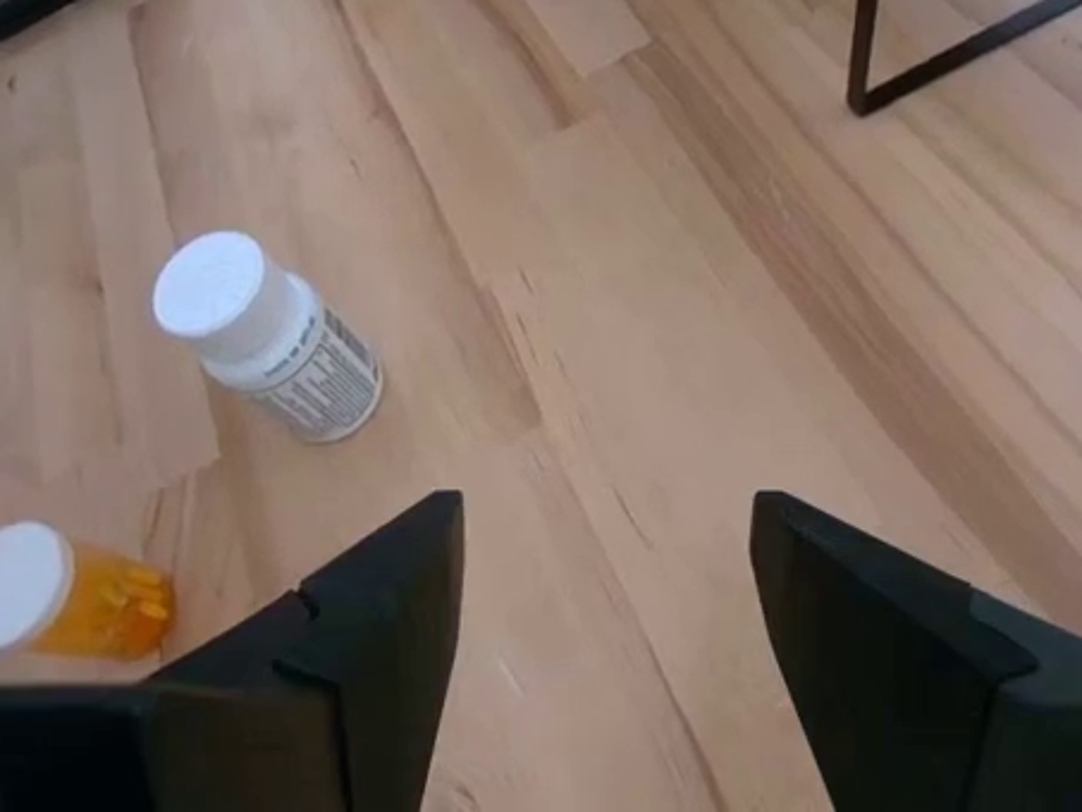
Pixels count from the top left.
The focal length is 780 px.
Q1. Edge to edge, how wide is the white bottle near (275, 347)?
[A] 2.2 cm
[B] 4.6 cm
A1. B

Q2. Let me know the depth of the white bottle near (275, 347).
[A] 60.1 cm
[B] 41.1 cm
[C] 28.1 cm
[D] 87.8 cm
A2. C

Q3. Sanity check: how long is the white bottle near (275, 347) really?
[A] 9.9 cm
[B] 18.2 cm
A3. A

